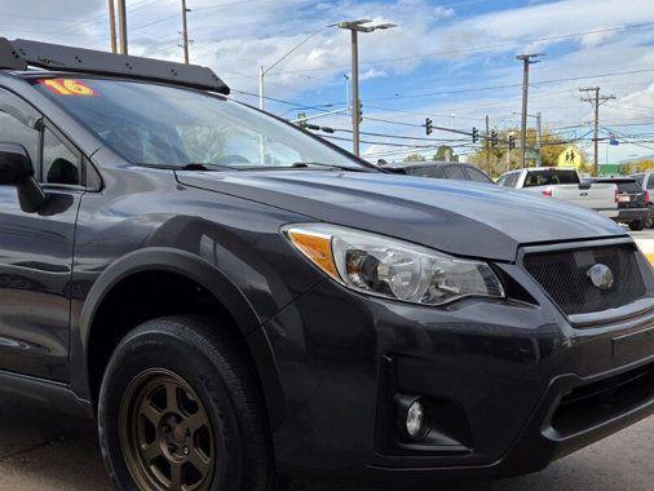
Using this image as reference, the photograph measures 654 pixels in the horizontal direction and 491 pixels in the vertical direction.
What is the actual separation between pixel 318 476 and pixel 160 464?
663 mm

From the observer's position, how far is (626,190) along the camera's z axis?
1213 inches

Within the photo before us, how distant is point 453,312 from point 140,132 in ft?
5.27

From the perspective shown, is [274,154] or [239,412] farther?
[274,154]

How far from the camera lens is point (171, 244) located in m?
3.11

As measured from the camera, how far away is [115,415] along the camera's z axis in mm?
3240

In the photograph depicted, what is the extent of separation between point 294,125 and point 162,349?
6.68ft

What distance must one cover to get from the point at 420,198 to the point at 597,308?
0.66 m

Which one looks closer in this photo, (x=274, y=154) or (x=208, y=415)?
(x=208, y=415)

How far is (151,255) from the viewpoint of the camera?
3.13m

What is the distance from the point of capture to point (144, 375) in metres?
3.14

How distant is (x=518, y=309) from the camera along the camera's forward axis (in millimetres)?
2846

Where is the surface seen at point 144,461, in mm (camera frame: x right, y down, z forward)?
(-627, 744, 3237)

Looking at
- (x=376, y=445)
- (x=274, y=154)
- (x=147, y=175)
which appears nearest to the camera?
(x=376, y=445)

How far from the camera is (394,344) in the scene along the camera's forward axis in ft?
8.96

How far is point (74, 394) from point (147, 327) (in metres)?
0.54

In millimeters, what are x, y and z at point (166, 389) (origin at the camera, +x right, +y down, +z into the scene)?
(-536, 480, 3162)

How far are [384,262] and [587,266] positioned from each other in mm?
792

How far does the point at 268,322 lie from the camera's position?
288cm

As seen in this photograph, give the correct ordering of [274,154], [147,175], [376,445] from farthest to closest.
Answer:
[274,154] → [147,175] → [376,445]

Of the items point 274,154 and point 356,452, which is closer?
point 356,452

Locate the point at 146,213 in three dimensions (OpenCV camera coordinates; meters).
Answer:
(-0.61, -0.11, 3.23)

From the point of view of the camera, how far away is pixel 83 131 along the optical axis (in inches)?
142
